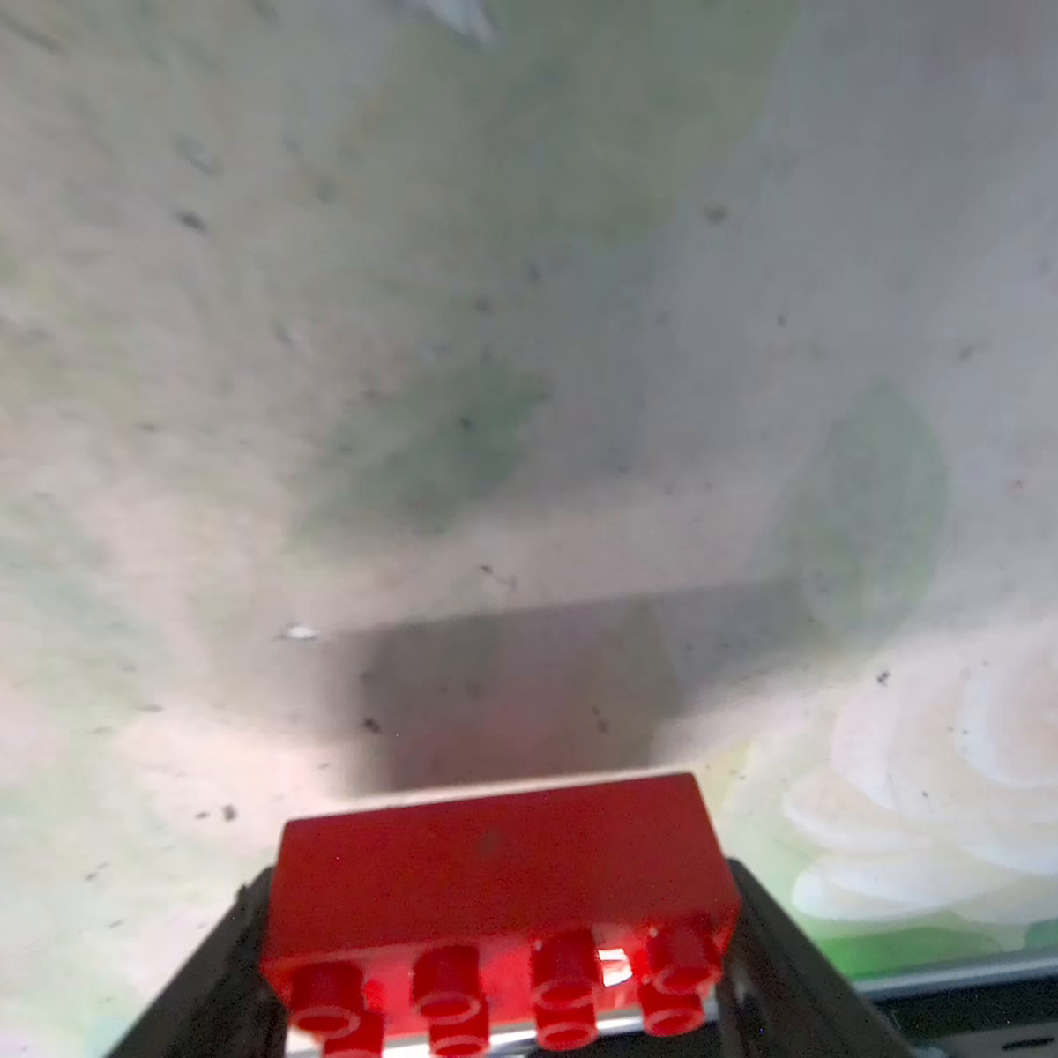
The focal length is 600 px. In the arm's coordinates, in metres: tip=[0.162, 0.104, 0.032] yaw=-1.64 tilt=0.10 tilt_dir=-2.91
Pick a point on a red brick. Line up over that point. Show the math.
Red brick: pixel (493, 852)
Where the gripper would land: (491, 886)
Offset right in the picture ≈ 0.000 m
Offset up in the picture ≈ 0.017 m
Picture right, in the arm's axes = (cos(yaw), sin(yaw)) = (cos(-1.64), sin(-1.64)) = (-0.069, -0.998)
Picture up, in the arm's axes = (-sin(yaw), cos(yaw)) = (0.998, -0.069)
Move = offset right × picture right + offset up × picture up = 0.000 × (-0.069, -0.998) + 0.017 × (0.998, -0.069) = (0.017, -0.001) m
New position = tip + move = (0.162, 0.104) + (0.017, -0.001) = (0.179, 0.103) m
Distance to move = √(0.017² + (-0.001)²) = 0.017 m
Already lined up (within 0.02 m)? 0.017 < 0.02, so yes
